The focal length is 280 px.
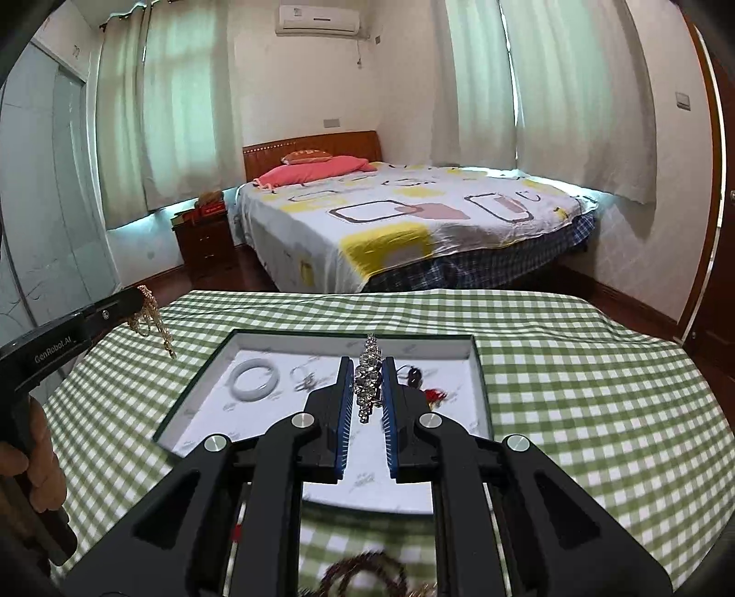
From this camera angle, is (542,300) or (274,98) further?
(274,98)

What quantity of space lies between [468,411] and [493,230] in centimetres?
63.9

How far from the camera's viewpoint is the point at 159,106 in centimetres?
143.3

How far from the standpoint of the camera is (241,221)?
6.701ft

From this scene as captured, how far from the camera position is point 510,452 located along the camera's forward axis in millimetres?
61

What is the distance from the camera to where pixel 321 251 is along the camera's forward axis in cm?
63.3

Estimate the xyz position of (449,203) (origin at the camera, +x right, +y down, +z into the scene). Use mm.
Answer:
(270, -307, 876)

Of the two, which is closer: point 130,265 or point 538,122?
point 538,122

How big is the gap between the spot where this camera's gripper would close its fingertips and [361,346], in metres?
0.225

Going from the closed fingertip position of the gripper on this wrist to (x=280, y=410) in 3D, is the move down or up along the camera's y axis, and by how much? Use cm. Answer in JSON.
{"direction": "down", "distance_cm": 9.2}

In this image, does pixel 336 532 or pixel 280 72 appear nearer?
pixel 336 532

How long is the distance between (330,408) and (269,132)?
2711 mm

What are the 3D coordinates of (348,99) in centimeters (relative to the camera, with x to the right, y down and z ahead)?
(-19.1, -198.1, 236.1)

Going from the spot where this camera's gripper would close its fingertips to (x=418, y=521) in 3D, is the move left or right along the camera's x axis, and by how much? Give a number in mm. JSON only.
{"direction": "right", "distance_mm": 40}

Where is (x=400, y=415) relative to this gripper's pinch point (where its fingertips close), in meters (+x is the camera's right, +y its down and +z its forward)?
(0.009, 0.001, -0.047)

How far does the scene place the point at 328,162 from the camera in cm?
208.4

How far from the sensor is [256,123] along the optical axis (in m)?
2.052

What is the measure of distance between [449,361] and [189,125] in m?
2.575

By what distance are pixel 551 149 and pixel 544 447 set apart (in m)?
1.590

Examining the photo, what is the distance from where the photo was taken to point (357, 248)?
0.572 m

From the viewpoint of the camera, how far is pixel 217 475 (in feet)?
0.174

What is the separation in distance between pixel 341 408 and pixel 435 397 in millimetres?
222

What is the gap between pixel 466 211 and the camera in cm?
80.8

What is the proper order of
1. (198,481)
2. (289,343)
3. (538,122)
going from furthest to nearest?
1. (538,122)
2. (289,343)
3. (198,481)

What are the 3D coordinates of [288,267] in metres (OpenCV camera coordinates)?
(-0.275, -0.098, 0.953)

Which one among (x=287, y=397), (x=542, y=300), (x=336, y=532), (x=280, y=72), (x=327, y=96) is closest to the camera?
(x=336, y=532)

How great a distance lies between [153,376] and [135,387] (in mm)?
40
